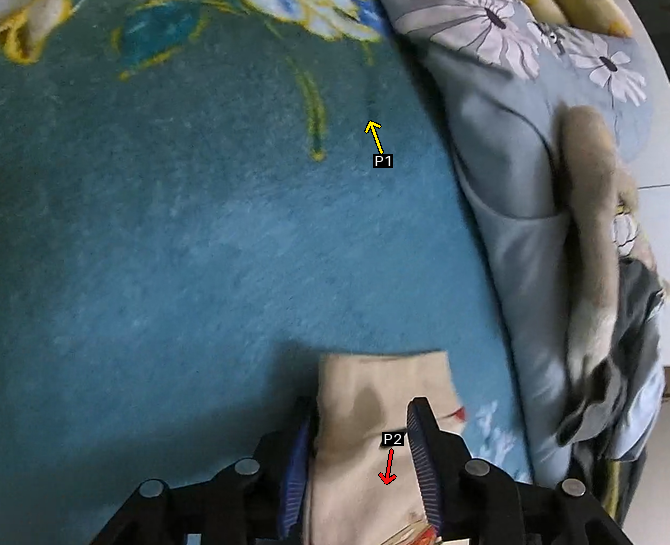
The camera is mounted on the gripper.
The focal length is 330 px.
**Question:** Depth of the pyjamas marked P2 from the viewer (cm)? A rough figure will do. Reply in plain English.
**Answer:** Close to 13 cm.

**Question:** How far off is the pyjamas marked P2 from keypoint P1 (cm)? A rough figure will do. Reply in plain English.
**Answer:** Close to 18 cm.

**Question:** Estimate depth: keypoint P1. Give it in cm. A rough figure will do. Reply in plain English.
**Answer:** Roughly 16 cm from the viewpoint.

